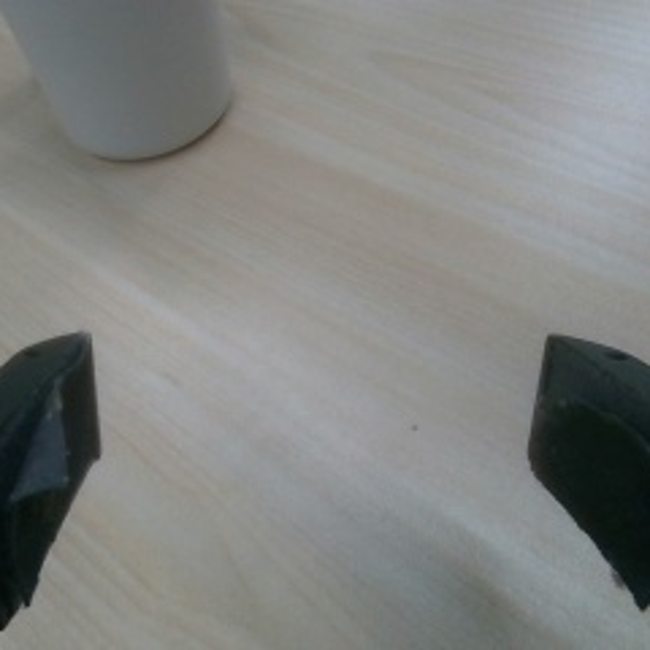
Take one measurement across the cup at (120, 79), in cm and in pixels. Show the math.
Real span ~ 6.8 cm
Edge pixels: (39, 79), (228, 79)
Apparent span = 228 - 39 = 189 px
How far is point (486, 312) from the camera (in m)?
0.166
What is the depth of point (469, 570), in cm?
13.0
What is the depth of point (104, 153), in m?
0.224
